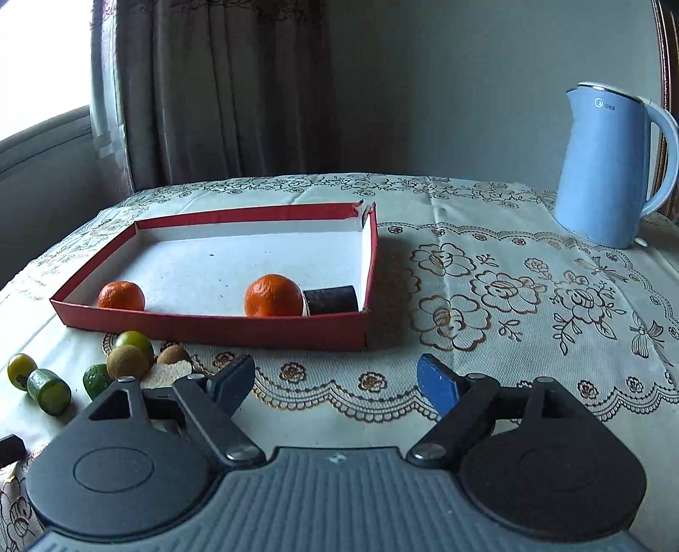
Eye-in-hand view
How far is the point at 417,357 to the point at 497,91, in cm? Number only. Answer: 99.2
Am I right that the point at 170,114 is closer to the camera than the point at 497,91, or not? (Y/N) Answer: Y
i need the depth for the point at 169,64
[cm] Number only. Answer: 59.1
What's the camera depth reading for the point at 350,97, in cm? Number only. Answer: 110.6
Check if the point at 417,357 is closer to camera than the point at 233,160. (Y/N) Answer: Y
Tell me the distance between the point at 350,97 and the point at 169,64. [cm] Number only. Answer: 73.0
